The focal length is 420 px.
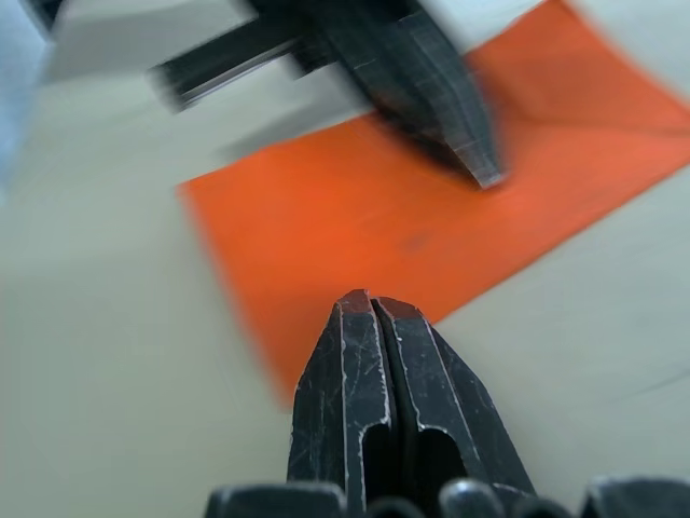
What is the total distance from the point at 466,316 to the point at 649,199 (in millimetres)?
65

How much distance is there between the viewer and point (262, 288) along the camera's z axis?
0.365 ft

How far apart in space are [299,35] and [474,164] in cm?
6.9

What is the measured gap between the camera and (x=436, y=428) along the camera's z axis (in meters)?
0.059

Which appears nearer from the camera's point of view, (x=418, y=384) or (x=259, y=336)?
(x=418, y=384)

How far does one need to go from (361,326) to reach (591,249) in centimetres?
7.3

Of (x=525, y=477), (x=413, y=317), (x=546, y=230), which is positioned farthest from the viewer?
(x=546, y=230)

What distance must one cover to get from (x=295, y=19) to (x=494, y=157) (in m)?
0.075

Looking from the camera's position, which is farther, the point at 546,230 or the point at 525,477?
the point at 546,230

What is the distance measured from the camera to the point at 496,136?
13.3 centimetres

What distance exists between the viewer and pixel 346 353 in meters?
0.068

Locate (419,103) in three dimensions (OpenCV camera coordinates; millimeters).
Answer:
(21, -43, 118)

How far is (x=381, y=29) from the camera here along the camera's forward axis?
119mm

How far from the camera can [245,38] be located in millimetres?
134

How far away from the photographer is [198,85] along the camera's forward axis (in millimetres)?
132

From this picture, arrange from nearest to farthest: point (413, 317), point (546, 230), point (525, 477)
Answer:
point (525, 477)
point (413, 317)
point (546, 230)

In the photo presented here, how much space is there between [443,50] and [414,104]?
17mm

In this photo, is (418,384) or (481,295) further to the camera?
(481,295)

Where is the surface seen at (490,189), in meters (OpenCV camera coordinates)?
(0.043, -0.020, 0.124)

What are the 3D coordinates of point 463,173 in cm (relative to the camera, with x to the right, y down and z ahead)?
(3.6, -2.5, 13.0)

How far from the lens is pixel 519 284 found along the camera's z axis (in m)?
0.108

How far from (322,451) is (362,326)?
0.078ft

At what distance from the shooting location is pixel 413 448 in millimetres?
59
